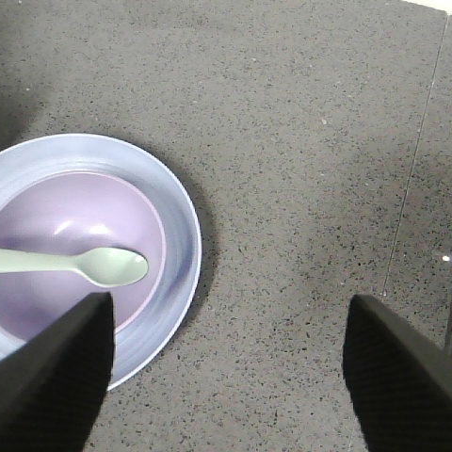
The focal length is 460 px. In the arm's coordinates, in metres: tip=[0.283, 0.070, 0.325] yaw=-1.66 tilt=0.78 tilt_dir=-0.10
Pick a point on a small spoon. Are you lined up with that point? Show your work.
Small spoon: pixel (111, 267)
Going straight down, the gripper lands at: (222, 382)
Offset right in the picture ≈ -0.089 m
Offset up in the picture ≈ 0.083 m
Picture right, in the arm's axes = (cos(yaw), sin(yaw)) = (cos(-1.66), sin(-1.66)) = (-0.089, -0.996)
Picture up, in the arm's axes = (-sin(yaw), cos(yaw)) = (0.996, -0.089)
Move = offset right * picture right + offset up * picture up = -0.089 * (-0.089, -0.996) + 0.083 * (0.996, -0.089) = (0.091, 0.081) m
Goal = tip + move = (0.283, 0.070) + (0.091, 0.081) = (0.374, 0.151) m
Distance to move = sqrt(0.091^2 + 0.081^2) = 0.122 m
Lined up (within 0.02 m)? 0.122 >= 0.02, so no
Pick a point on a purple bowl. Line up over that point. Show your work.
Purple bowl: pixel (69, 214)
Going straight down, the gripper lands at: (222, 382)
Offset right in the picture ≈ -0.129 m
Offset up in the picture ≈ 0.129 m
Picture right, in the arm's axes = (cos(yaw), sin(yaw)) = (cos(-1.66), sin(-1.66)) = (-0.089, -0.996)
Picture up, in the arm's axes = (-sin(yaw), cos(yaw)) = (0.996, -0.089)
Move = offset right * picture right + offset up * picture up = -0.129 * (-0.089, -0.996) + 0.129 * (0.996, -0.089) = (0.140, 0.117) m
Goal = tip + move = (0.283, 0.070) + (0.140, 0.117) = (0.423, 0.187) m
Distance to move = sqrt(0.140^2 + 0.117^2) = 0.182 m
Lined up before the move (within 0.02 m)? 0.182 >= 0.02, so no
